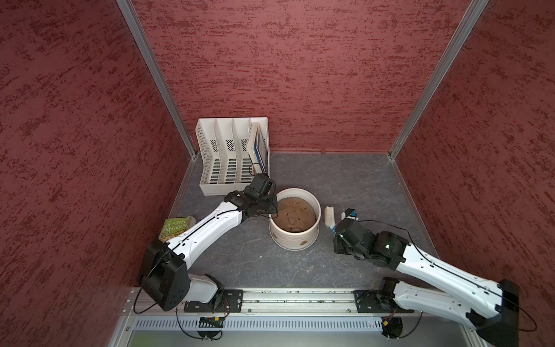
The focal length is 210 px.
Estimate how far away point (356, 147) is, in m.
1.254
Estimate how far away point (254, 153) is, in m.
0.938
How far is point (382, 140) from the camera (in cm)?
121.0
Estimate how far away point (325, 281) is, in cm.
80.1
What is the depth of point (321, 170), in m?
1.158
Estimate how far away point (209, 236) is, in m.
0.484
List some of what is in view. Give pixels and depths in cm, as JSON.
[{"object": "aluminium base rail", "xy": [256, 302], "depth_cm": 76.6}]
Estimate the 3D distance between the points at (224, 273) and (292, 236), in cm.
32.1
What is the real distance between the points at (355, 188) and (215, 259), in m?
0.744
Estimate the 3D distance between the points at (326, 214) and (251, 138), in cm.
47.1
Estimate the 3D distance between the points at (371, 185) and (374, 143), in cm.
27.7
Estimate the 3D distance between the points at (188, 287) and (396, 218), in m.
0.901
